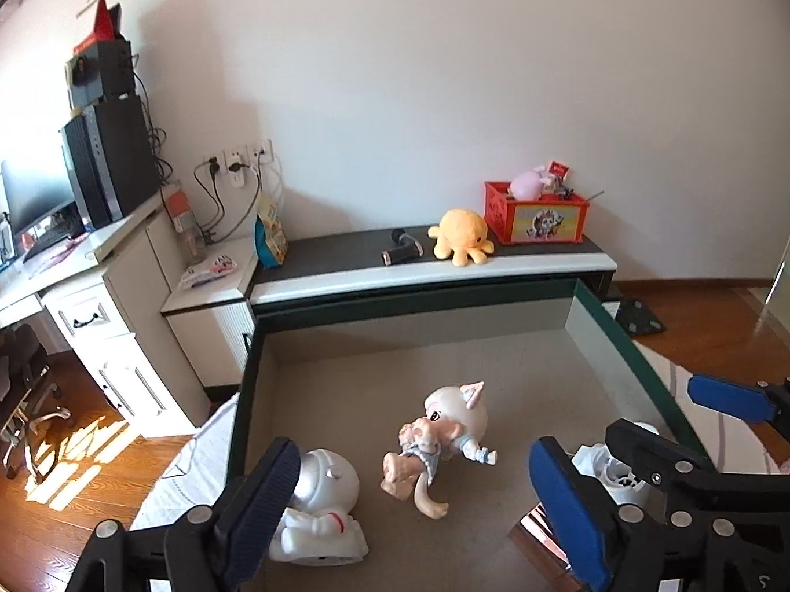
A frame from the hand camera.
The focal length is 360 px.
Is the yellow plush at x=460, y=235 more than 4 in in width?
yes
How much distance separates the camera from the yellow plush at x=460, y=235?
999 mm
